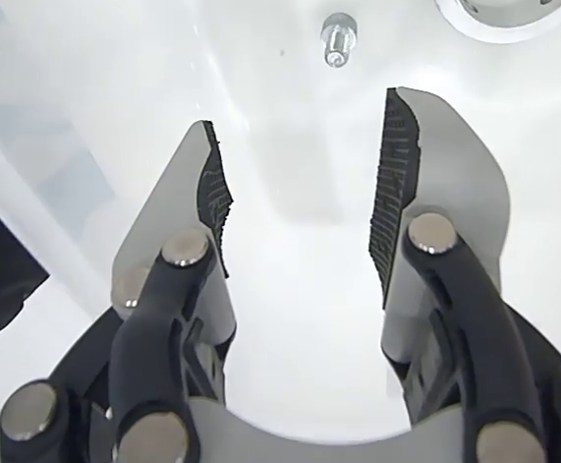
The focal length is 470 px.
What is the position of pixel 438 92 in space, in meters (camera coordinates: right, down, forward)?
(0.058, -0.051, 0.168)

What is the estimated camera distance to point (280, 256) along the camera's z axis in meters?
0.27

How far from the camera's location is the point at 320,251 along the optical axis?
257mm

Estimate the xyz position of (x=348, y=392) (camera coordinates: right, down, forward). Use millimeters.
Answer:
(51, 124, 399)

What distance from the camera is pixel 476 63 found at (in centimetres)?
15.5

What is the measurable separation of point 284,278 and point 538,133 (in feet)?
0.53

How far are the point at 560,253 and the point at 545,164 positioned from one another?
63 millimetres

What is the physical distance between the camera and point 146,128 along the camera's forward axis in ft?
0.68

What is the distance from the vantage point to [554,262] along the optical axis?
23.4 cm

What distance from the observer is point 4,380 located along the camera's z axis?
2490 mm

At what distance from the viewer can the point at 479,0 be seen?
13.6 centimetres

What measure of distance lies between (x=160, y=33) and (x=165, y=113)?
0.04 metres

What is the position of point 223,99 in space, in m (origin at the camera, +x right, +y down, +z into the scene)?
(-0.025, -0.053, 0.190)

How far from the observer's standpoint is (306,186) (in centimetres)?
22.1

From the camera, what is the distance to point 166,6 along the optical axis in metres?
0.16
